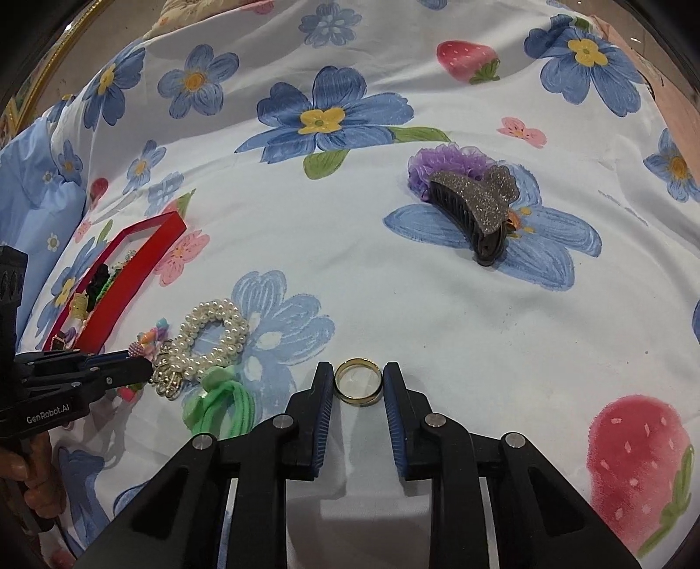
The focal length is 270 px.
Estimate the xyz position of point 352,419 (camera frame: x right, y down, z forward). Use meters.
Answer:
(-0.002, 0.055, 0.115)

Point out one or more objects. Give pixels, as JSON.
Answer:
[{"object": "gold ring", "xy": [358, 381]}]

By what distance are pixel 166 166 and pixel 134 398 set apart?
18.85 inches

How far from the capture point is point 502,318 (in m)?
0.13

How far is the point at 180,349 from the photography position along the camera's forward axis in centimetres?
15.0

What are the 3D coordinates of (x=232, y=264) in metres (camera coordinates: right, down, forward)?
(-0.100, -0.029, 0.202)

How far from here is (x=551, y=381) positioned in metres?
0.10

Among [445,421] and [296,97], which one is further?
[296,97]

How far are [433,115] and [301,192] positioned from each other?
0.25 metres

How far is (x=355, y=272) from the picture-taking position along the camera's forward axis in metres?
0.17

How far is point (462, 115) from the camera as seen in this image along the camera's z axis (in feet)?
1.03

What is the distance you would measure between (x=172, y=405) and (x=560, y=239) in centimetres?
29.2

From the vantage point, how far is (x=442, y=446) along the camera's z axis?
6.6 cm

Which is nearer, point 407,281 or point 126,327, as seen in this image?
point 407,281

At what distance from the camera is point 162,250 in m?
0.25

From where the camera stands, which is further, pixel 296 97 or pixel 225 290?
pixel 296 97

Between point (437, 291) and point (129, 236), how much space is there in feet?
1.59

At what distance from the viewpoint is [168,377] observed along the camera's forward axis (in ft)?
0.47
